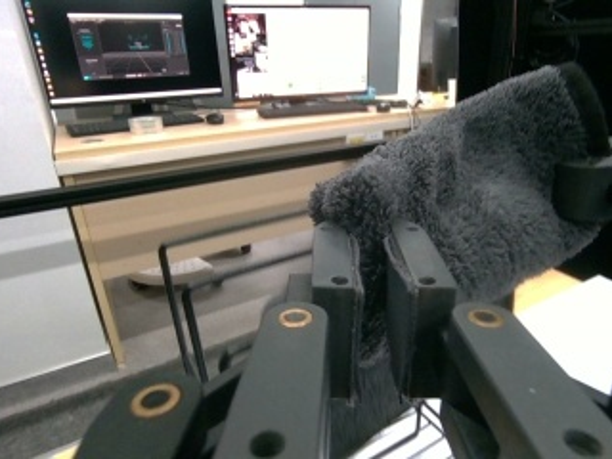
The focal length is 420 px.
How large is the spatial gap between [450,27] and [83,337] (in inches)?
84.44

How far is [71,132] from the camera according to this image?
1331 mm

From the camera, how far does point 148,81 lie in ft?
5.09

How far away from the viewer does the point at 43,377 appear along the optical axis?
1.31m

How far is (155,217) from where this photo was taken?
1356 millimetres

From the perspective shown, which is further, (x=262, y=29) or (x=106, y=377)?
(x=262, y=29)

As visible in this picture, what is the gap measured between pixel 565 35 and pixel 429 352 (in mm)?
1582

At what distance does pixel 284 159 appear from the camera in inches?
43.80

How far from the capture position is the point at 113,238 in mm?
1314

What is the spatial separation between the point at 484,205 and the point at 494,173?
1.9 centimetres

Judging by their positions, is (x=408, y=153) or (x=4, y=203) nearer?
(x=408, y=153)

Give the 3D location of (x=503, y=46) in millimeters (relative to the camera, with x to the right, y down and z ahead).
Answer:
(653, -602, 1333)

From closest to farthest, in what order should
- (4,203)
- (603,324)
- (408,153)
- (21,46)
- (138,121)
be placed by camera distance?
1. (408,153)
2. (603,324)
3. (4,203)
4. (21,46)
5. (138,121)

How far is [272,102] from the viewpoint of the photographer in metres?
1.76

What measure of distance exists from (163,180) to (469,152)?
3.027 feet

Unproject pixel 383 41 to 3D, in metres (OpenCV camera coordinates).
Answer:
(0.817, -1.977, 4.313)

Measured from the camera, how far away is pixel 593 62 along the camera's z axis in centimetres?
124.4

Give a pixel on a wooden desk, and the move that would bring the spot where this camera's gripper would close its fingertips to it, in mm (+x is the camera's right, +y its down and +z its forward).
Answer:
[205,134], offset (-334, -310, 1230)
